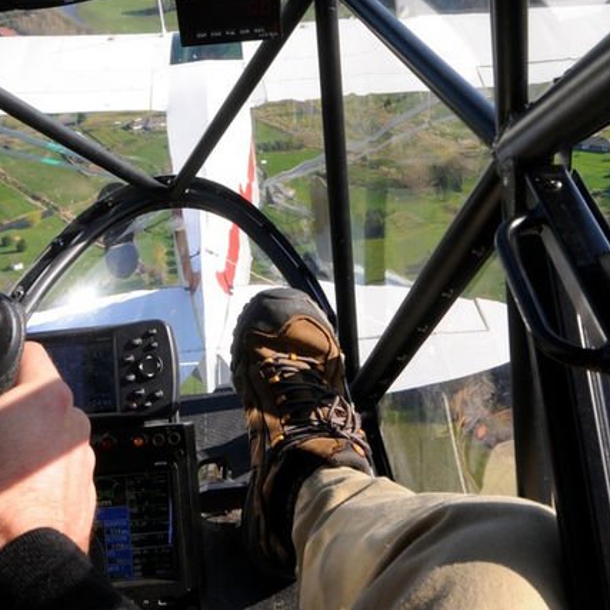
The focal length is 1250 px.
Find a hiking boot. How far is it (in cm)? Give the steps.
Position in the image: (290, 415)
Edges: (287, 575), (293, 292)
Span in the image = √((293 - 287)² + (575 - 292)²) = 283 px
Real span ≈ 30.6 cm
Depth = focal length · real span / span in the image = 1250 · 30.6 / 283 = 135.2 cm
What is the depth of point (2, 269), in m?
1.714
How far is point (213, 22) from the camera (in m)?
1.463
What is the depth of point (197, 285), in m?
1.930
